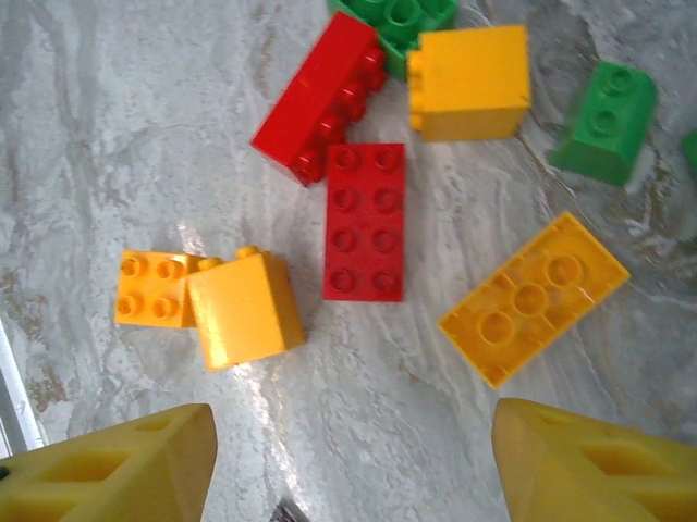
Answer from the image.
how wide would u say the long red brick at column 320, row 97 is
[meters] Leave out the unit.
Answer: 0.032
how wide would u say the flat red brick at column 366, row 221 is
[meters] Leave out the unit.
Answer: 0.032
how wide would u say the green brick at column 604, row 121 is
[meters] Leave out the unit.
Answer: 0.029
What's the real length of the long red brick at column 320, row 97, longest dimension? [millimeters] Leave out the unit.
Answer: 64
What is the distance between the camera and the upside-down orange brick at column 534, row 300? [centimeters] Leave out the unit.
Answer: 15.6
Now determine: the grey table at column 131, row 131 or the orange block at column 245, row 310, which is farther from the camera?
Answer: grey table
